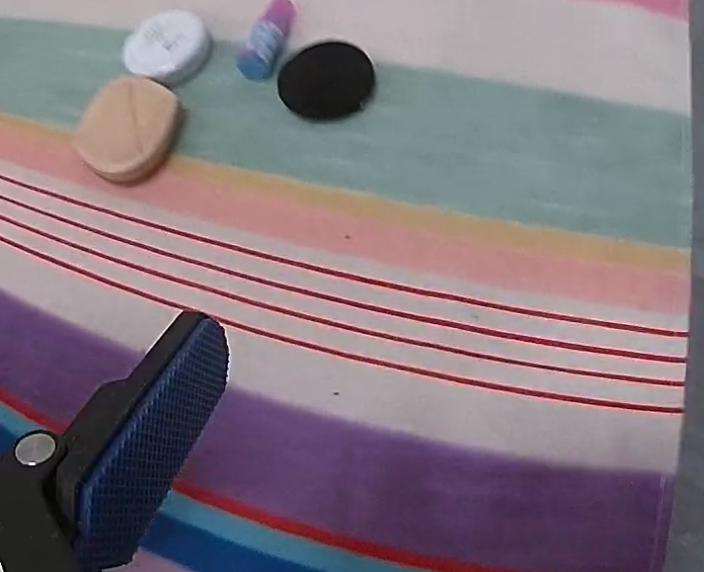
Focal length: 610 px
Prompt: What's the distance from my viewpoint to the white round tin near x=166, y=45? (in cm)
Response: 33.8 centimetres

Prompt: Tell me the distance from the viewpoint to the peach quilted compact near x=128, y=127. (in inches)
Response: 12.5 inches

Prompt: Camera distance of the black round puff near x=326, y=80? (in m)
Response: 0.320 metres

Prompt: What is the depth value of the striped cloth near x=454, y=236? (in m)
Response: 0.283 metres

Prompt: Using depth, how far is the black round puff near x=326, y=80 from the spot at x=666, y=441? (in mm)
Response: 251 millimetres

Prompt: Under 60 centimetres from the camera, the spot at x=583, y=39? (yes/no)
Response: yes

